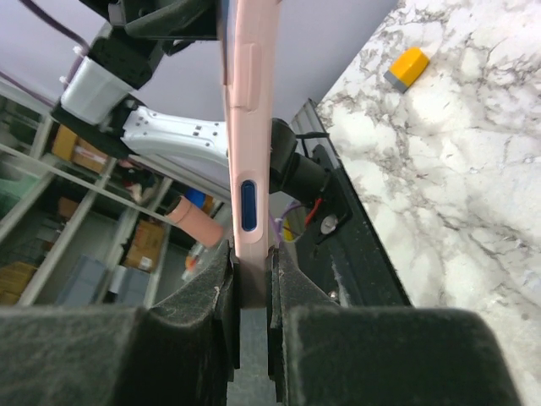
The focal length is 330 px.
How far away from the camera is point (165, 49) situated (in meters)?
0.329

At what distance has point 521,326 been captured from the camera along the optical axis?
0.722 feet

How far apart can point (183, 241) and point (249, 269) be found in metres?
2.727

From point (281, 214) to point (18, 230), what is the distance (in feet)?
7.347

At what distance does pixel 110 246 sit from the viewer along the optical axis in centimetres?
246.7

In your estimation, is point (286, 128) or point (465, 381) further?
point (286, 128)

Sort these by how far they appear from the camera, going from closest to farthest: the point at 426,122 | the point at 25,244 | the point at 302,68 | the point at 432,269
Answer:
1. the point at 432,269
2. the point at 426,122
3. the point at 302,68
4. the point at 25,244

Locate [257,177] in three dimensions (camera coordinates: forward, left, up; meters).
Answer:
(0.105, 0.005, 0.009)

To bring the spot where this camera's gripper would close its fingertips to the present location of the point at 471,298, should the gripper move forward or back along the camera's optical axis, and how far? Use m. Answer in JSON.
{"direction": "forward", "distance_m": 0.107}

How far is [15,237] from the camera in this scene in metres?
2.067

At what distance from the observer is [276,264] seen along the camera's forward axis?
10.9 centimetres

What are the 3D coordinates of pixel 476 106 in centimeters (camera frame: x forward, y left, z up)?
(33.1, -20.5, 10.0)

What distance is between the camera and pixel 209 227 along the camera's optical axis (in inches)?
31.96

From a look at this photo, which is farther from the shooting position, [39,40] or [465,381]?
[39,40]

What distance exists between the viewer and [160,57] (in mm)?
329

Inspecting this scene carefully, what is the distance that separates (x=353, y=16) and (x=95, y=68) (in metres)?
0.494

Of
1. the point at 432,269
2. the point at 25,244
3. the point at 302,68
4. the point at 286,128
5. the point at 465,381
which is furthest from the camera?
the point at 25,244

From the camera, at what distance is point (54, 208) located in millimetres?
2338

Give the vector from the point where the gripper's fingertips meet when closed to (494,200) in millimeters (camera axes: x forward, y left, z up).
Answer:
(124, -190, 24)

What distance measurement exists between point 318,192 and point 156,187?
2098 millimetres

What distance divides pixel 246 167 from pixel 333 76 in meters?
0.668

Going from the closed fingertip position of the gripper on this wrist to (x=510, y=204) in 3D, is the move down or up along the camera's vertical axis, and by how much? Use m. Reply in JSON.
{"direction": "up", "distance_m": 0.020}

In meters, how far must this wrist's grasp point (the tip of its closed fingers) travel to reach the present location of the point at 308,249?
0.329

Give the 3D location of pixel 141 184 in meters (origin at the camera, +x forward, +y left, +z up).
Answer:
(2.370, 0.944, 0.148)

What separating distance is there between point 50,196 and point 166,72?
2194mm

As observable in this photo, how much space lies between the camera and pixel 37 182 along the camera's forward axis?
2.287 meters

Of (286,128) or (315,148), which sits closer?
(286,128)
